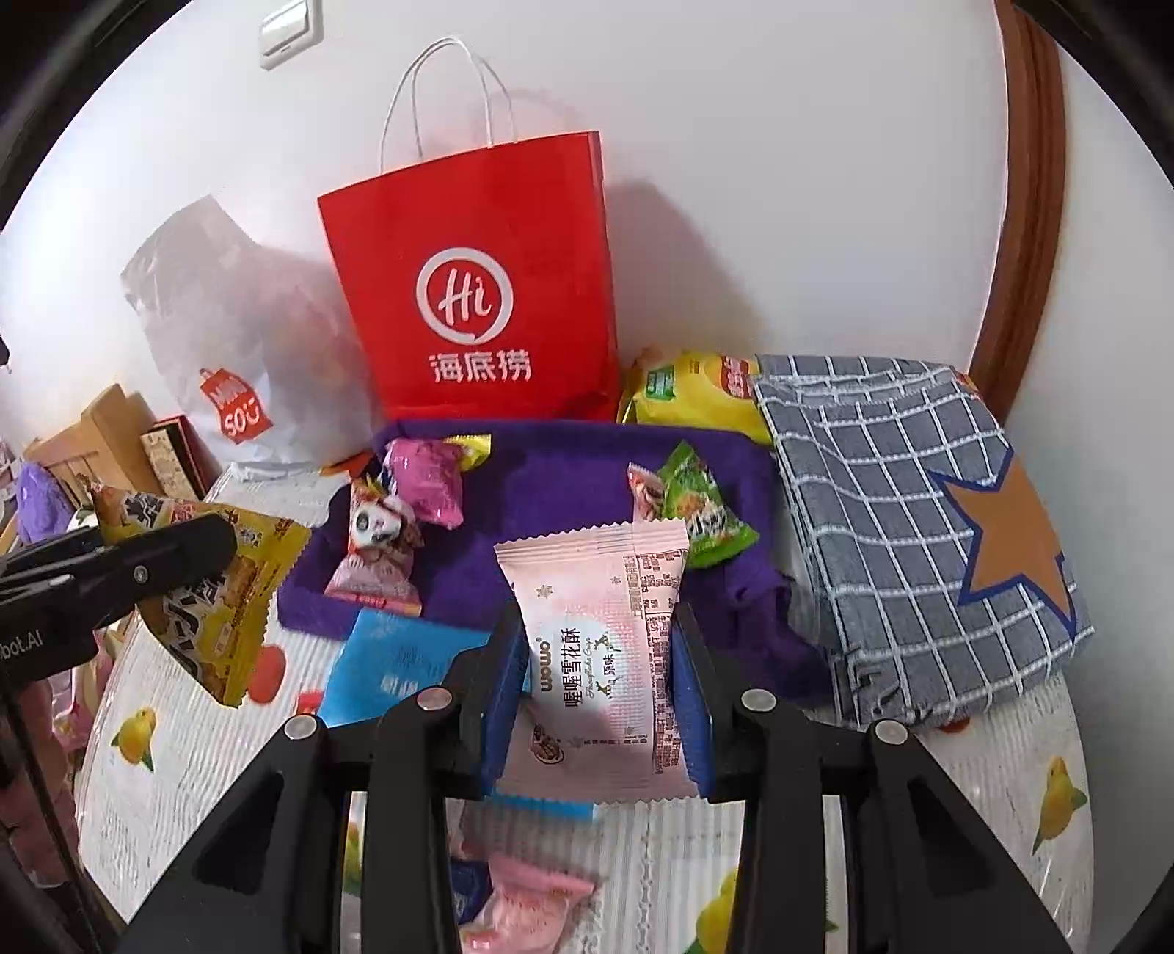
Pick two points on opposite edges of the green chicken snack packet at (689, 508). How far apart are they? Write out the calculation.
Actual size ≈ 7.4 cm
Edges: (660, 469), (728, 558)
Size in pixels = √((728 - 660)² + (558 - 469)²) = 112 px
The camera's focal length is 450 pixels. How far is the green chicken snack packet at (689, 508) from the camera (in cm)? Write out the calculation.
Depth = focal length · actual size / size in pixels = 450 · 7.4 / 112 = 29.7 cm
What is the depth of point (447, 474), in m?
0.33
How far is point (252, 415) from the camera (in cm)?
35.7
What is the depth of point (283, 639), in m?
0.28
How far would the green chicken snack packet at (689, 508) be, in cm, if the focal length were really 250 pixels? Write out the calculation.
Depth = focal length · actual size / size in pixels = 250 · 7.4 / 112 = 16.5 cm
